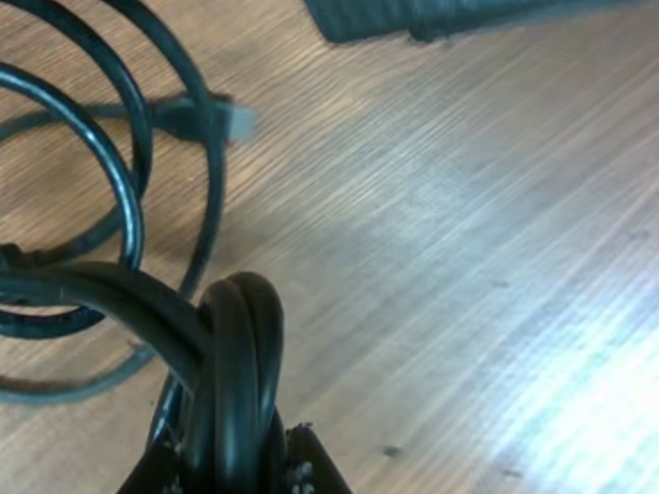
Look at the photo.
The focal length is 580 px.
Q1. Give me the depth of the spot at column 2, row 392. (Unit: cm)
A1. 19.5 cm

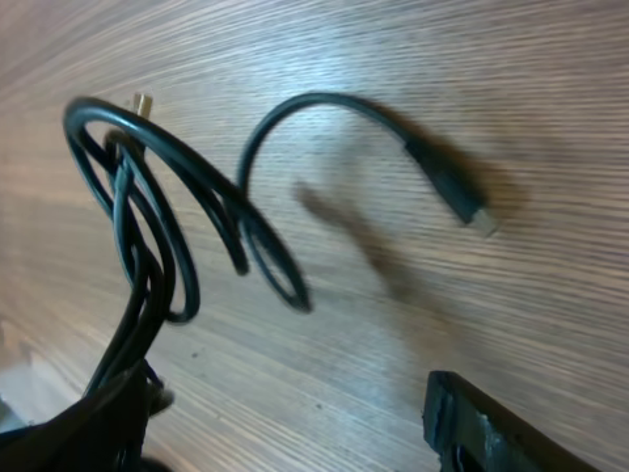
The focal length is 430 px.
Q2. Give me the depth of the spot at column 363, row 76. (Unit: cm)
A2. 20.1 cm

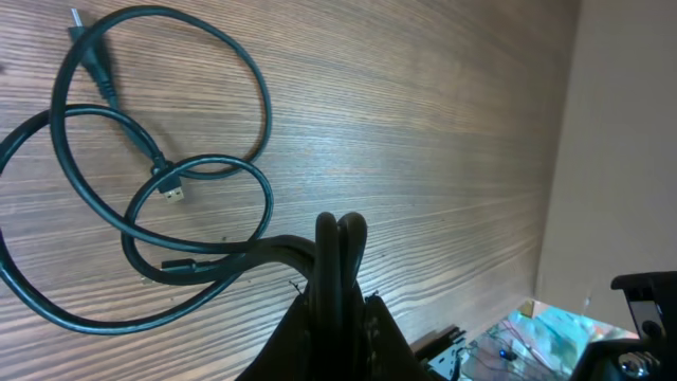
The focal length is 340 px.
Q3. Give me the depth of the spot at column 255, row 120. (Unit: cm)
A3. 29.7 cm

